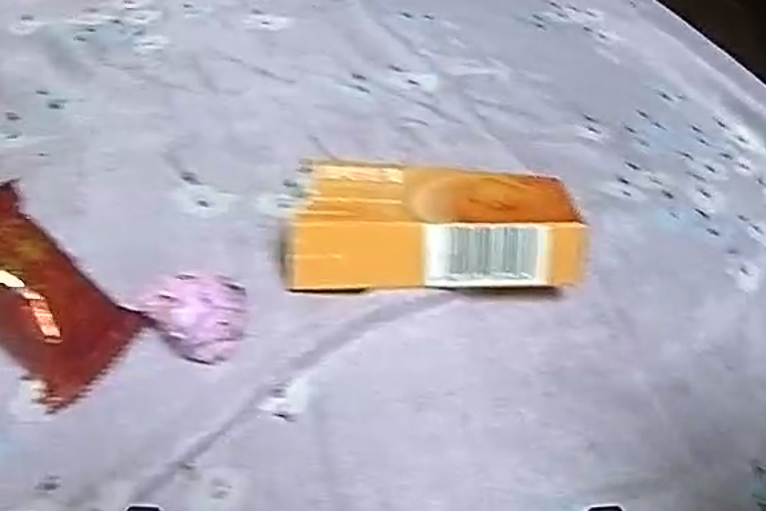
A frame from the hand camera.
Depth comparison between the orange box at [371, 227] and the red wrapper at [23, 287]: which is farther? orange box
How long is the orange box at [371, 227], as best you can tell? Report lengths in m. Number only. 0.104
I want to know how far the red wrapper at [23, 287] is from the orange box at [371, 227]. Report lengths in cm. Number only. 11.8
